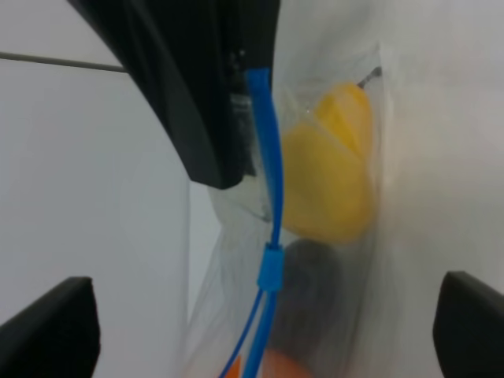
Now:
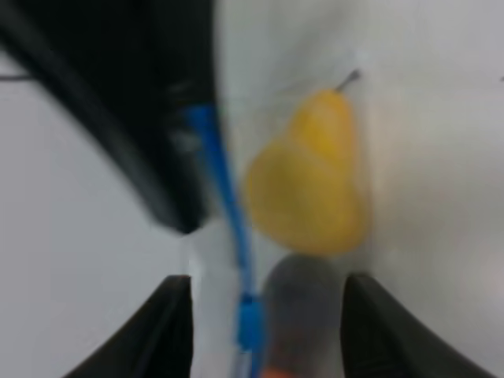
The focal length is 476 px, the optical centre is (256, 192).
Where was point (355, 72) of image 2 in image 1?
[378, 69]
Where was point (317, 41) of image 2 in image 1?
[344, 34]
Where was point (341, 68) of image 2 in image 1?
[365, 63]
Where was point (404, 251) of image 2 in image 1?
[407, 247]
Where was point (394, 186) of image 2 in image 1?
[404, 183]
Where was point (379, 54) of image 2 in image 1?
[405, 53]
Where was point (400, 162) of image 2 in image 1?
[413, 160]
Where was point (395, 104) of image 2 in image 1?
[415, 103]
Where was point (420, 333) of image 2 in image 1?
on the gripper
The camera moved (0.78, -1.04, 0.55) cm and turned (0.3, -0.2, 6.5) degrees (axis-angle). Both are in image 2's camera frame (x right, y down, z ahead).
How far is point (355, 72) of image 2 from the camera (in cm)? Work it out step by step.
In image 1: (378, 69)
Lens distortion: small
Without the rotation = (378, 69) rotated by (-0.3, 0.2, -6.5) degrees = (365, 58)
Disparity in y = 58 − 72 = -14 px
Pixels from centre = 58 − 192 = -134 px
Depth = (focal length × move down − pixels from centre × move ahead) / disparity = (476 × (-1.04) − (-134) × 0.55) / (-14) = (-495.04 − (-73.7)) / (-14) = -421.34 / (-14) = 30.1 cm
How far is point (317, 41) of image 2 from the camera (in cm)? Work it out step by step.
In image 1: (344, 34)
Lens distortion: small
Without the rotation = (344, 34) rotated by (-0.3, 0.2, -6.5) degrees = (327, 28)
Disparity in y = 28 − 41 = -13 px
Pixels from centre = 28 − 192 = -164 px
Depth = (focal length × move down − pixels from centre × move ahead) / disparity = (476 × (-1.04) − (-164) × 0.55) / (-13) = (-495.04 − (-90.2)) / (-13) = -404.84 / (-13) = 31.1 cm
